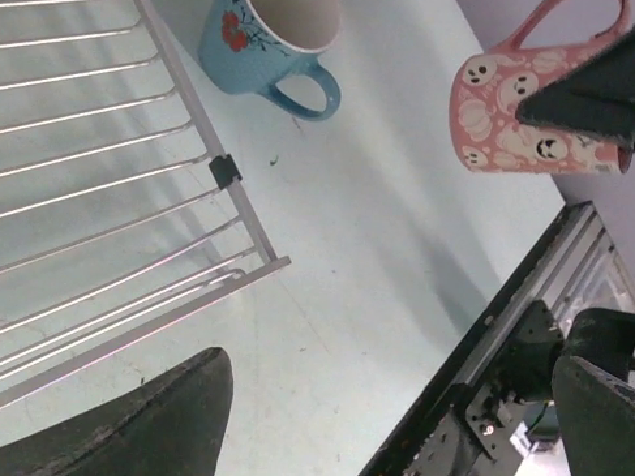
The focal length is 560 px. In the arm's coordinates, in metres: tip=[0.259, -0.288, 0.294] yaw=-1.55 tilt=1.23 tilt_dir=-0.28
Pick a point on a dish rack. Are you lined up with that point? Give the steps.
Dish rack: at (48, 221)
Where the gripper would land if lowered straight down: (115, 408)
Offset right in the image: about -0.053 m
Offset up in the image: about 0.117 m
Image right, in the arm's axes = (cos(yaw), sin(yaw)) = (cos(-1.55), sin(-1.55)) = (0.021, -1.000)
Image up, in the arm's axes = (-sin(yaw), cos(yaw)) = (1.000, 0.021)
Move = offset right * image right + offset up * image up = -0.053 * (0.021, -1.000) + 0.117 * (1.000, 0.021) = (0.116, 0.055) m
New position = tip + move = (0.259, -0.288) + (0.116, 0.055) = (0.375, -0.233) m
Distance to move = sqrt(0.116^2 + 0.055^2) = 0.128 m
Lined up (within 0.02 m)? 0.128 >= 0.02, so no
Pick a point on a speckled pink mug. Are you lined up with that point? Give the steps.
Speckled pink mug: at (501, 145)
Where the gripper would land if lowered straight down: (115, 408)
Offset right in the image: about 0.188 m
Offset up in the image: about 0.178 m
Image right, in the arm's axes = (cos(yaw), sin(yaw)) = (cos(-1.55), sin(-1.55)) = (0.021, -1.000)
Image up, in the arm's axes = (-sin(yaw), cos(yaw)) = (1.000, 0.021)
Move = offset right * image right + offset up * image up = 0.188 * (0.021, -1.000) + 0.178 * (1.000, 0.021) = (0.182, -0.184) m
New position = tip + move = (0.259, -0.288) + (0.182, -0.184) = (0.441, -0.472) m
Distance to move = sqrt(0.182^2 + (-0.184)^2) = 0.259 m
Lined up (within 0.02 m)? 0.259 >= 0.02, so no
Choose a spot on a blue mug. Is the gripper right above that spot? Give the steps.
Blue mug: at (260, 58)
Where the gripper would land if lowered straight down: (115, 408)
Offset right in the image: about 0.050 m
Offset up in the image: about 0.240 m
Image right, in the arm's axes = (cos(yaw), sin(yaw)) = (cos(-1.55), sin(-1.55)) = (0.021, -1.000)
Image up, in the arm's axes = (-sin(yaw), cos(yaw)) = (1.000, 0.021)
Move = offset right * image right + offset up * image up = 0.050 * (0.021, -1.000) + 0.240 * (1.000, 0.021) = (0.241, -0.045) m
New position = tip + move = (0.259, -0.288) + (0.241, -0.045) = (0.500, -0.333) m
Distance to move = sqrt(0.241^2 + (-0.045)^2) = 0.245 m
Lined up (within 0.02 m)? 0.245 >= 0.02, so no
